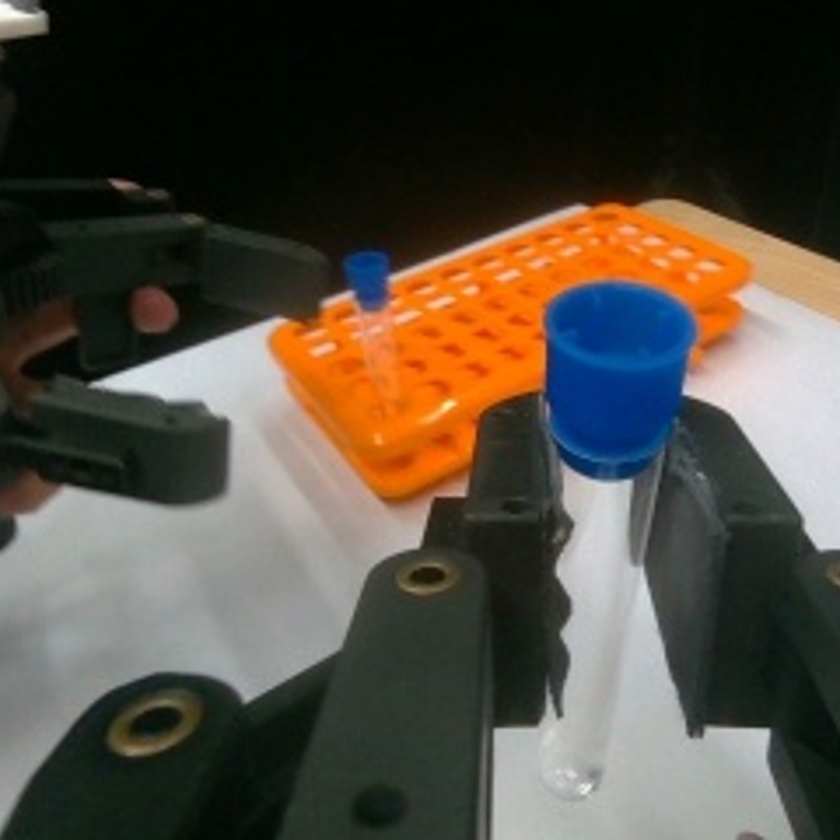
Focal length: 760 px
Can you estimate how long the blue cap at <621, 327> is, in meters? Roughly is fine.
0.02 m
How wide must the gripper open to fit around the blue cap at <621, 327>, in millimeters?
12 mm
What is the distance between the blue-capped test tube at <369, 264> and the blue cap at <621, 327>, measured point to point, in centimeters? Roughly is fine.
24 cm
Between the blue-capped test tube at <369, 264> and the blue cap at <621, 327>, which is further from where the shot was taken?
The blue-capped test tube
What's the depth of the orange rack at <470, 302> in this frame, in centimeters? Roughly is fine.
41 cm
